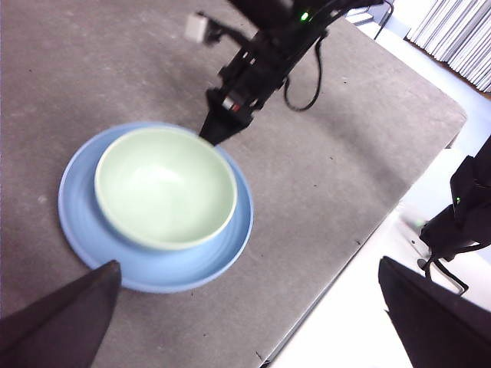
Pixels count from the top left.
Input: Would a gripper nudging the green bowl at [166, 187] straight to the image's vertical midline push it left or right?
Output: right
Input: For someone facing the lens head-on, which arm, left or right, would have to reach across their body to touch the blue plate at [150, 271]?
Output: left
